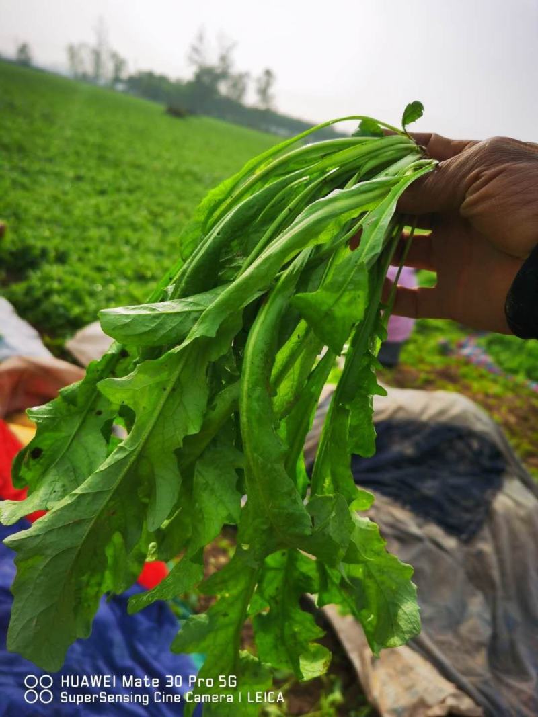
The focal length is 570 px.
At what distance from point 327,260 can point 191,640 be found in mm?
794

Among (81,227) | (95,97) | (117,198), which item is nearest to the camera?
(81,227)

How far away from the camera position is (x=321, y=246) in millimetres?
1086

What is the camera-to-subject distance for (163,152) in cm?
1788

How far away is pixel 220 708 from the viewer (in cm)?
112

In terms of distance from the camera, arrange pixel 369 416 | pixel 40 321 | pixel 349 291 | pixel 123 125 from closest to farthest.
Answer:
pixel 349 291 → pixel 369 416 → pixel 40 321 → pixel 123 125

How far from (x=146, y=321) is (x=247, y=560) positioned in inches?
16.6

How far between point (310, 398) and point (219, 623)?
1.61 feet

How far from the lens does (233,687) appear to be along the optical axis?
116cm

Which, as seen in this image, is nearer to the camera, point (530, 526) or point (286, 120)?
point (530, 526)

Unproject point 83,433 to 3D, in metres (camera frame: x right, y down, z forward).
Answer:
(-0.36, 0.15, 1.11)

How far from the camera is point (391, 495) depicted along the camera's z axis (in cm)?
307

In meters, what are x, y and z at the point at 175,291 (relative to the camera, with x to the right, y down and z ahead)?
(-0.18, -0.13, 1.09)

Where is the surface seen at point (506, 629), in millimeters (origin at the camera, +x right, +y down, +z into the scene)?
(1096, 1249, 2611)

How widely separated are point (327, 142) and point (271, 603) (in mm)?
1018

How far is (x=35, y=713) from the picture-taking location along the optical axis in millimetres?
1469

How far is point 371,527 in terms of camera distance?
3.77ft

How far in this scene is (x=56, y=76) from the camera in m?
35.8

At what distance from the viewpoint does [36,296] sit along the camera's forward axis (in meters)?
4.42

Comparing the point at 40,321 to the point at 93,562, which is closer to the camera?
the point at 93,562

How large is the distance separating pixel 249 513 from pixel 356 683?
1912 mm

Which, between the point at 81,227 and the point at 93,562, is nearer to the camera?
the point at 93,562

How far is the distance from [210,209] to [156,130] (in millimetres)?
24036
